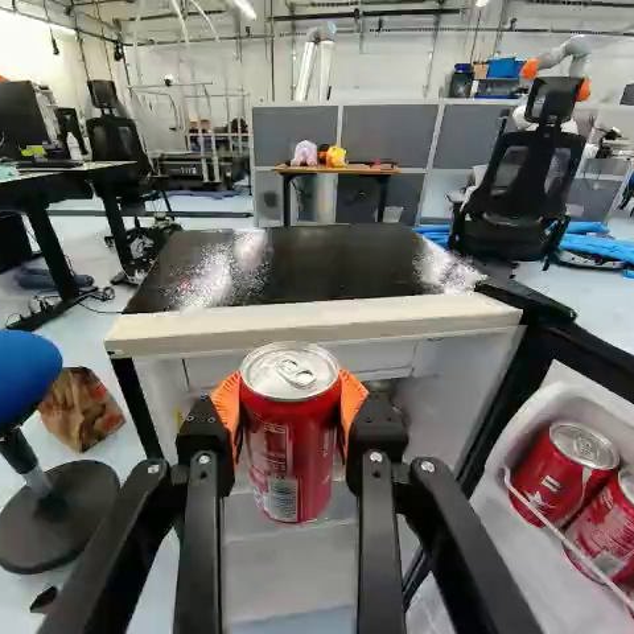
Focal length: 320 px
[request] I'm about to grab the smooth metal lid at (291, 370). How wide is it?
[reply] approx. 5.6 centimetres
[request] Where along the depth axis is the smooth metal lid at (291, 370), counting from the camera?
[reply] approx. 18.5 centimetres
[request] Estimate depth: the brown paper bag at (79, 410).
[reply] approx. 105.1 centimetres
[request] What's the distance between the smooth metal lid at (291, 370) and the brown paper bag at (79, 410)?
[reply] approx. 113.9 centimetres
